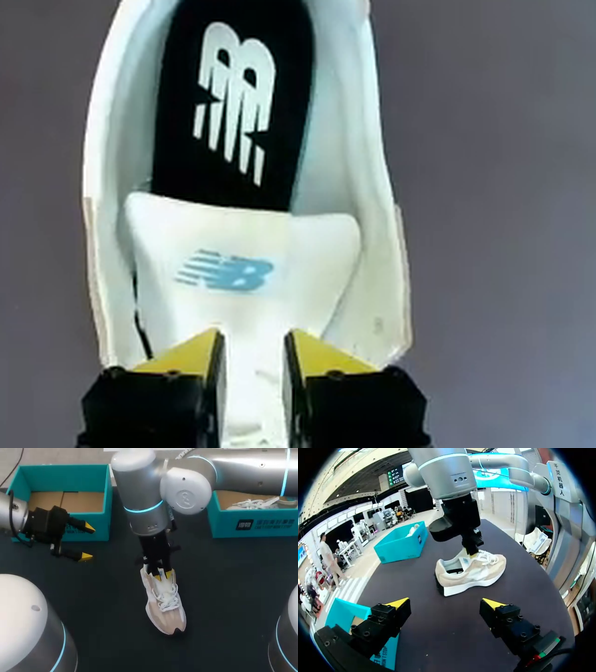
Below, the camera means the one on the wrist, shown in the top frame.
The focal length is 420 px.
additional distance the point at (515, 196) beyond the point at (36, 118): 82mm.
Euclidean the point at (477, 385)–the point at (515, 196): 156mm.
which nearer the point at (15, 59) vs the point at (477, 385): The point at (15, 59).
